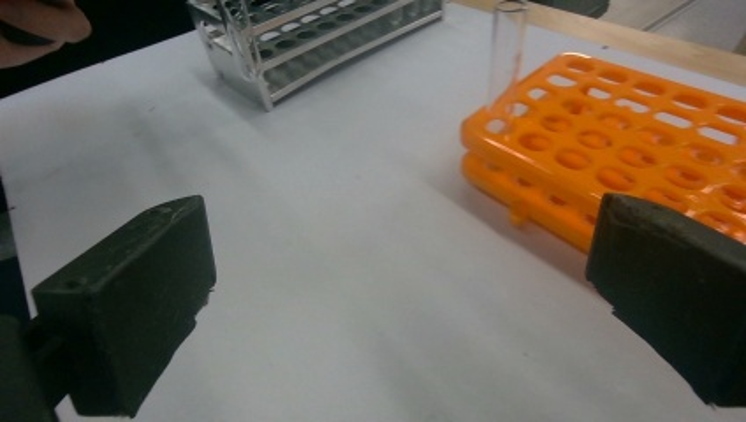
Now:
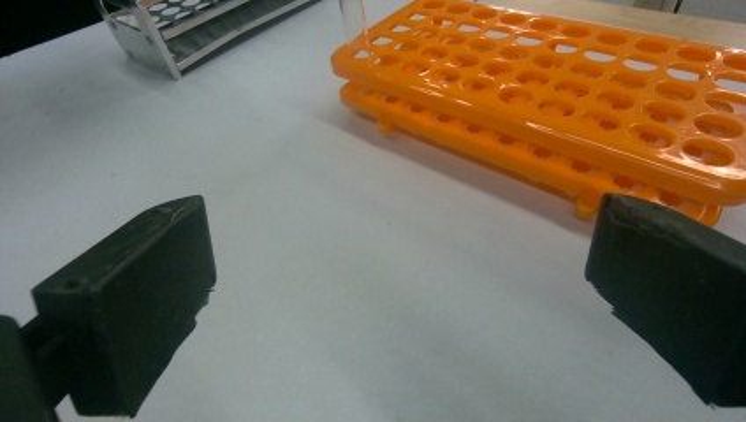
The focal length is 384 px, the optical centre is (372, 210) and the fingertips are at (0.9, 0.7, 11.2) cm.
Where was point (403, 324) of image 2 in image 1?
out of view
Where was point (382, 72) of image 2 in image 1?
[515, 149]
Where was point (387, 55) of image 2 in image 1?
[522, 128]
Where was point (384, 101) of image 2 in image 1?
[516, 183]
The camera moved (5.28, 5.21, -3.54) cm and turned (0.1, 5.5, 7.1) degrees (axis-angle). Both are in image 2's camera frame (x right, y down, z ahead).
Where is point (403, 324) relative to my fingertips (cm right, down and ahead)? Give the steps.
Same point in image 1: out of view, so can't triangulate
Depth by eye: about 18.2 cm
Right of the camera = (x - centre x) * depth / focal length = (403 - 372) * 18.2 / 384 = 1.5 cm
Down from the camera = (y - centre y) * depth / focal length = (324 - 210) * 18.2 / 384 = 5.4 cm
From the fingertips = (right, down, depth) - fingertips = (1.5, 5.4, 18.2) - (0.9, 0.7, 11.2) = (0.6, 4.7, 7.0) cm
Between the fingers? no
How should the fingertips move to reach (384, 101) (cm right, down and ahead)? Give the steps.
Same point in image 1: (516, 183)
Lens distortion: small
Corrected for the turn = (516, 183) rotated by (-0.1, -5.5, -7.1) degrees = (471, 170)
Parallax in x = 471 - 384 = 87 px
Pixels from centre = 471 - 372 = 99 px
Depth = (focal length * move right - pixels from centre * move ahead) / parallax = (384 * 5.28 - 99 * (-3.54)) / 87 = (2027.52 - (-350.46)) / 87 = 2377.98 / 87 = 27.3 cm
Right of the camera = (x - centre x) * depth / focal length = (384 - 372) * 27.3 / 384 = 0.9 cm
Down from the camera = (y - centre y) * depth / focal length = (101 - 210) * 27.3 / 384 = -7.7 cm
From the fingertips = (right, down, depth) - fingertips = (0.9, -7.7, 27.3) - (0.9, 0.7, 11.2) = (0.0, -8.4, 16.1) cm
Between the fingers? no
